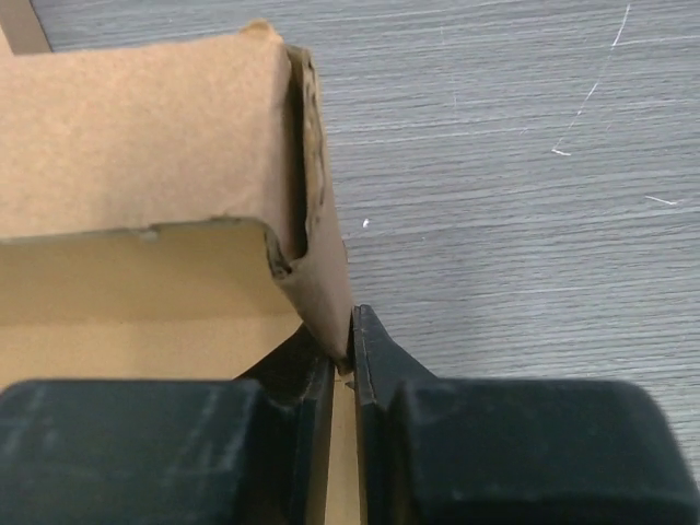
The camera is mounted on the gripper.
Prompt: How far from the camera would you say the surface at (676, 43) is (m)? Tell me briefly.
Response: Maybe 0.208 meters.

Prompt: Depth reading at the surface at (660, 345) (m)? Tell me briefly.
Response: Somewhere near 0.170 meters.

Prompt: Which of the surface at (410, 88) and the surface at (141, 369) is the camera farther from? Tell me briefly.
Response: The surface at (410, 88), by depth.

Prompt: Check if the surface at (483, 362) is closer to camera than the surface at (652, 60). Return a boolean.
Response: True

